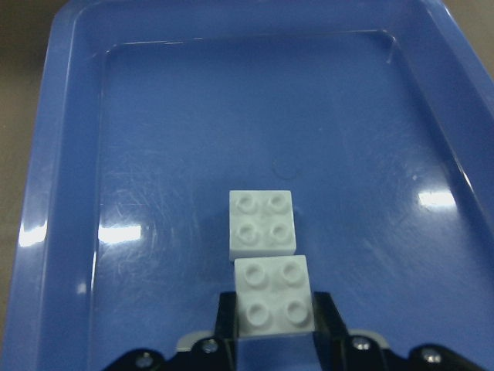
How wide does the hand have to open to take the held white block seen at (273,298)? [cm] 3.1
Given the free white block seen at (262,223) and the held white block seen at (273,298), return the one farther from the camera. free white block
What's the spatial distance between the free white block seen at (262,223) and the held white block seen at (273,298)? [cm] 4.0
